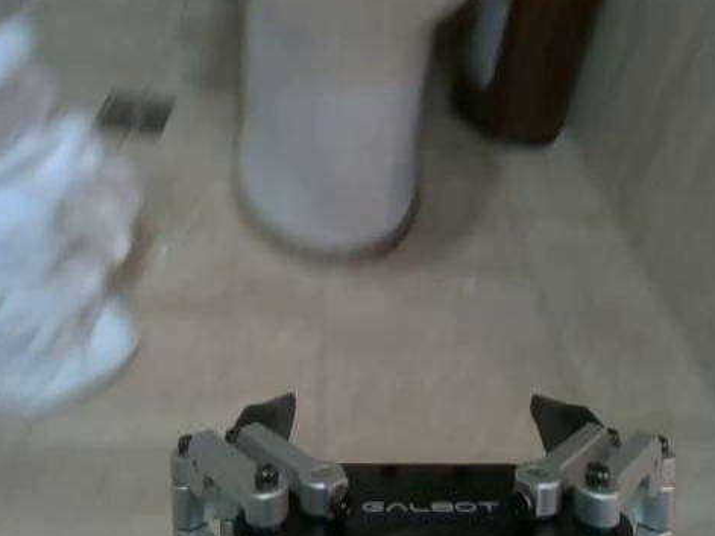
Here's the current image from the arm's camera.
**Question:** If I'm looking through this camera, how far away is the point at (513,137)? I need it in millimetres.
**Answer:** Depth: 838 mm.

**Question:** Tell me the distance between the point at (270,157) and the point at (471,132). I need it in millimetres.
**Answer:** About 443 mm, straight-line.

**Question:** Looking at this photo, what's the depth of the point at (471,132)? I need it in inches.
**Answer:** It's 33.5 in away.

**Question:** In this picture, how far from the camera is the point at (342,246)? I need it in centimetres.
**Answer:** I'd say 58.3 cm.

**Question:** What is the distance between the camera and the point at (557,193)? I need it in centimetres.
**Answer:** The point at (557,193) sits about 77.1 cm away.

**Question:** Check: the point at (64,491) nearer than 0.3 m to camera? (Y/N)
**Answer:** N

